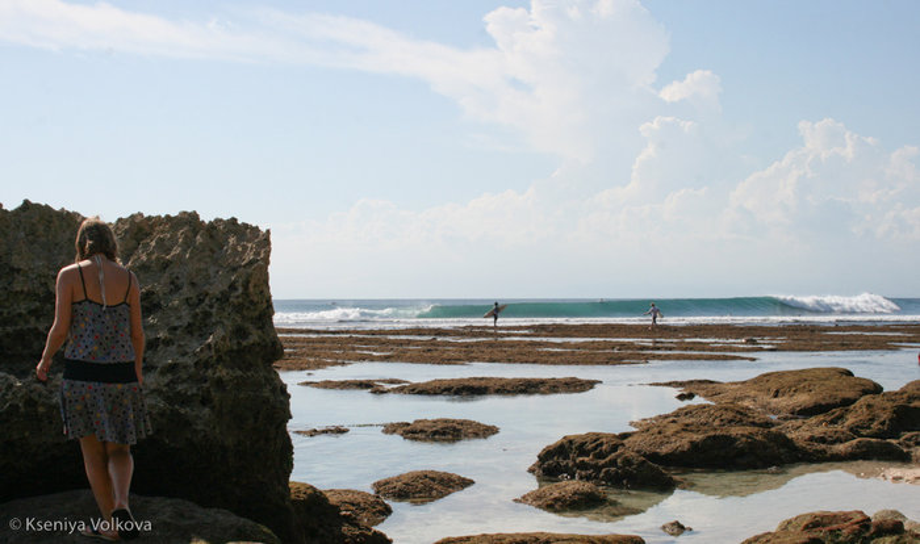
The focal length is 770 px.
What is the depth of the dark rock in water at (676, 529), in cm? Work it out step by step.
Opposite edges: (660, 527), (693, 530)
Real span ≈ 27.5 cm
Span in pixels = √((693 − 660)² + (530 − 527)²) = 33 px
Distance = focal length × real span ÷ span in pixels = 770 × 27.5 ÷ 33 = 641.7 cm
